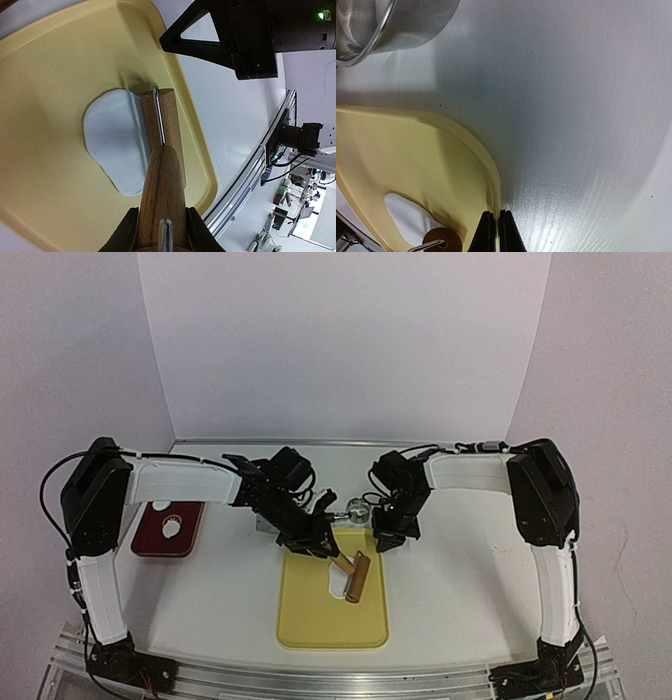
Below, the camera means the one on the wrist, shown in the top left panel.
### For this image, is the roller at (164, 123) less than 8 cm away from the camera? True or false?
False

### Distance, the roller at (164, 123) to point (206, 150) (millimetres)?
114 mm

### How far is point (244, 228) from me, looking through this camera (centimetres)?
44.0 cm

